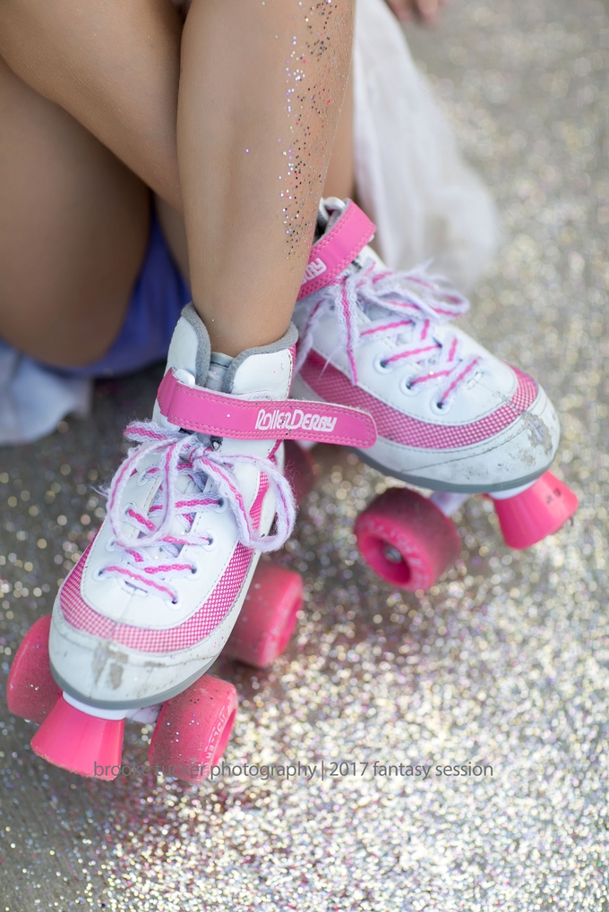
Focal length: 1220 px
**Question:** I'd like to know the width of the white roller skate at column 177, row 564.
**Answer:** Approximately 106 mm

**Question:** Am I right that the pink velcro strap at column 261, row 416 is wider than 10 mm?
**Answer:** Yes

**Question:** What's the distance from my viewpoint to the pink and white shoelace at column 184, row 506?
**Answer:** Approximately 616 mm

